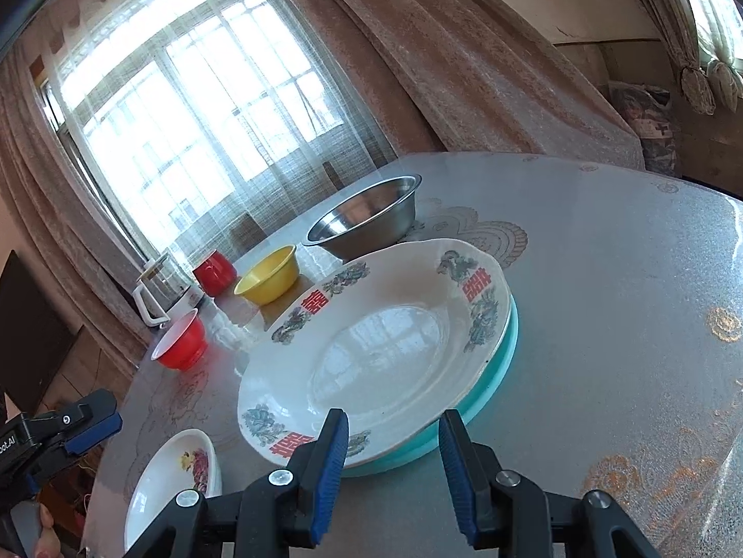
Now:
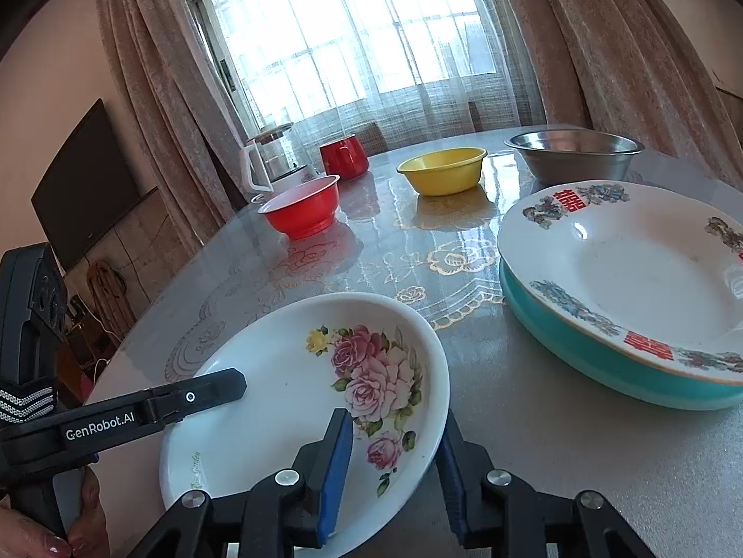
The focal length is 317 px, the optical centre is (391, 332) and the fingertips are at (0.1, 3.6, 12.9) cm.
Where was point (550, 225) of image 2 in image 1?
[292, 338]
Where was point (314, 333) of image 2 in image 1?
[183, 457]
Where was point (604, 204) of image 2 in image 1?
[345, 290]
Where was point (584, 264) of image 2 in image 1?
[321, 361]
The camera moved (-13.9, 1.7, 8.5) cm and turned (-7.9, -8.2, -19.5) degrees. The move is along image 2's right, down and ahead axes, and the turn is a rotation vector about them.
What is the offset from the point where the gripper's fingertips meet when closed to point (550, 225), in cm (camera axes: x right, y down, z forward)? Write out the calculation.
In image 1: (292, 338)
Lens distortion: too large to triangulate
Depth: about 17.7 cm
Right of the camera: about 10.2 cm
Down from the camera: about -6.9 cm
Offset = (right, down, depth) - fingertips = (10.2, -6.9, 17.7) - (0.1, 3.6, 12.9) = (10.1, -10.5, 4.8) cm
Between the fingers? no
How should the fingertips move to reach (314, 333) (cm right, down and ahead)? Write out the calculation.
In image 1: (183, 457)
Lens distortion: too large to triangulate
Depth: about 18.6 cm
Right of the camera = (x - centre x) * depth / focal length = (314 - 391) * 18.6 / 317 = -4.5 cm
Down from the camera = (y - centre y) * depth / focal length = (333 - 332) * 18.6 / 317 = 0.1 cm
Offset = (right, down, depth) - fingertips = (-4.5, 0.1, 18.6) - (0.1, 3.6, 12.9) = (-4.6, -3.5, 5.7) cm
Between the fingers? no
